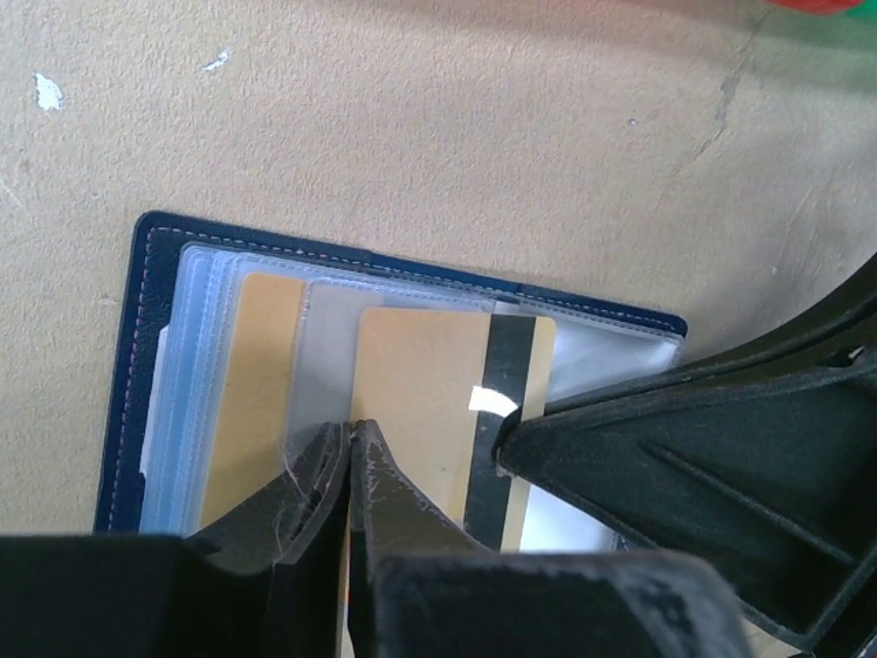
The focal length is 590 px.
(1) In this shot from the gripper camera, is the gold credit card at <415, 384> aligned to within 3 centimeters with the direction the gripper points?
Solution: yep
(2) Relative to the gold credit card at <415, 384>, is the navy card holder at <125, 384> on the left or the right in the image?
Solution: left
